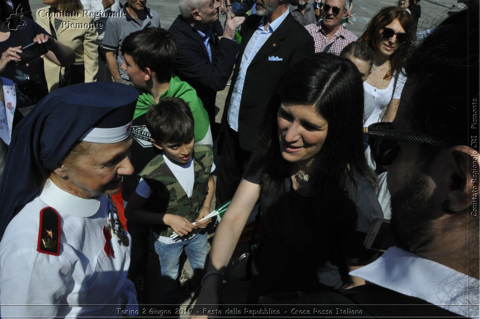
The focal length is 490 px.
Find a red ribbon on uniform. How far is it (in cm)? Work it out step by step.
Position in the image: (108, 243)
Edge pixels: (104, 226), (110, 256)
Span in the image = √((110 − 104)² + (256 − 226)²) = 31 px
True span ≈ 7.3 cm
Distance from the camera = focal length × true span ÷ span in the image = 490 × 7.3 ÷ 31 = 115.4 cm
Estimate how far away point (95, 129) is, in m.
1.012
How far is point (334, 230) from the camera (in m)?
1.104
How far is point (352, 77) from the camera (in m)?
1.095
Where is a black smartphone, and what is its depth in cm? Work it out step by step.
Position in the image: (379, 236)
Edge pixels: (376, 250), (383, 218)
Span in the image = √((383 − 376)² + (250 − 218)²) = 33 px
True span ≈ 6.6 cm
Distance from the camera = focal length × true span ÷ span in the image = 490 × 6.6 ÷ 33 = 98.0 cm
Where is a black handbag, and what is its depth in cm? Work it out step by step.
Position in the image: (244, 255)
Edge pixels: (234, 279), (259, 207)
Span in the image = √((259 − 234)² + (279 − 207)²) = 76 px
True span ≈ 20.8 cm
Distance from the camera = focal length × true span ÷ span in the image = 490 × 20.8 ÷ 76 = 134.1 cm
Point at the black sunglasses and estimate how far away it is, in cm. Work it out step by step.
Position in the image: (391, 140)
Edge pixels: (369, 142), (451, 143)
Span in the image = √((451 − 369)² + (143 − 142)²) = 82 px
True span ≈ 14.7 cm
Distance from the camera = focal length × true span ÷ span in the image = 490 × 14.7 ÷ 82 = 87.8 cm
